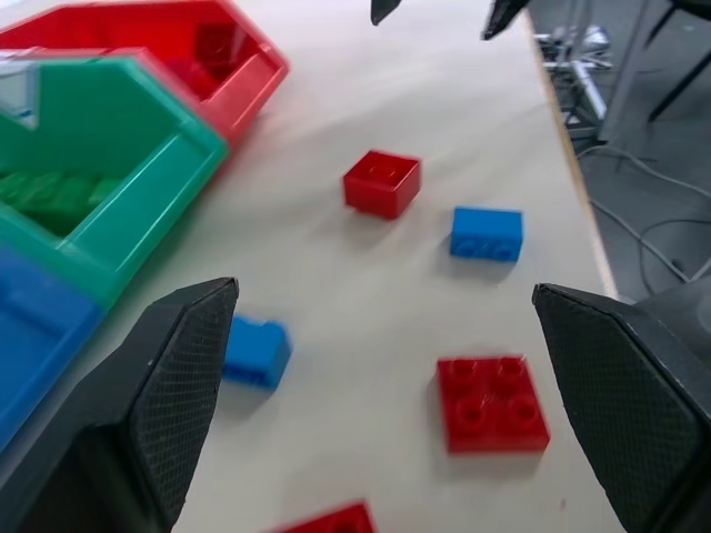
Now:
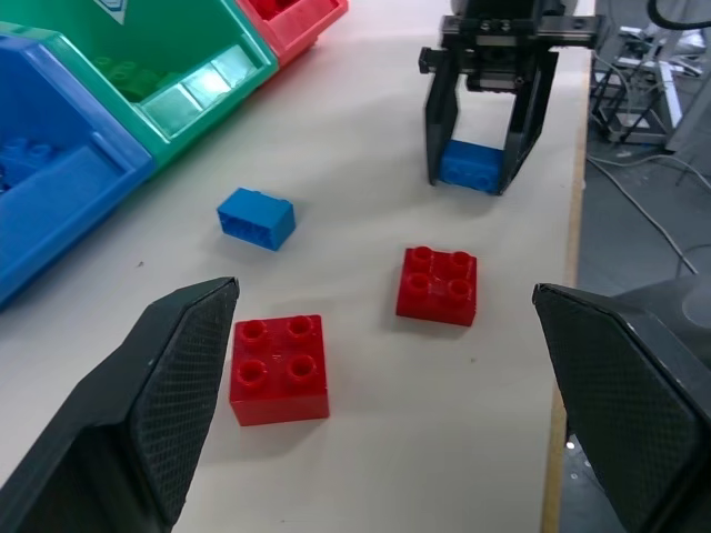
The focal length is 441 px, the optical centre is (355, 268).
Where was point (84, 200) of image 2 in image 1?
[14, 388]
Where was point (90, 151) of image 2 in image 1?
[13, 319]
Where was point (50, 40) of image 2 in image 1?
out of view
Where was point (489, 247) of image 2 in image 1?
[531, 334]
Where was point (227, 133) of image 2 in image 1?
[182, 237]
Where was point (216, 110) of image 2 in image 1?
[165, 219]
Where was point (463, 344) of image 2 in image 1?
[549, 486]
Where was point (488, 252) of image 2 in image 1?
[532, 342]
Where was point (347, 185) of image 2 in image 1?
[341, 282]
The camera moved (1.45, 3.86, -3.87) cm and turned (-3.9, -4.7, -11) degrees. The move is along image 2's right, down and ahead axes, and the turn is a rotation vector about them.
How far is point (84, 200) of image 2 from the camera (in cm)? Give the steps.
Match in image 1: (14, 388)
Lens distortion: small
With the camera's turn undone = (14, 388) rotated by (3.9, 4.7, 11) degrees = (59, 292)
Shift in y = 292 - 200 = 92 px
Pixels from centre = 292 - 268 = 24 px
Depth = (focal length * move down - pixels from centre * move ahead) / shift = (441 * 3.86 - 24 * (-3.87)) / 92 = (1702.26 - (-92.88)) / 92 = 1795.14 / 92 = 19.5 cm
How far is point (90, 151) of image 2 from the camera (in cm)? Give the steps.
Match in image 1: (13, 319)
Lens distortion: small
With the camera's turn undone = (13, 319) rotated by (3.9, 4.7, 11) degrees = (67, 228)
Shift in y = 228 - 151 = 77 px
Pixels from centre = 228 - 268 = -40 px
Depth = (focal length * move down - pixels from centre * move ahead) / shift = (441 * 3.86 - (-40) * (-3.87)) / 77 = (1702.26 - 154.8) / 77 = 1547.46 / 77 = 20.1 cm
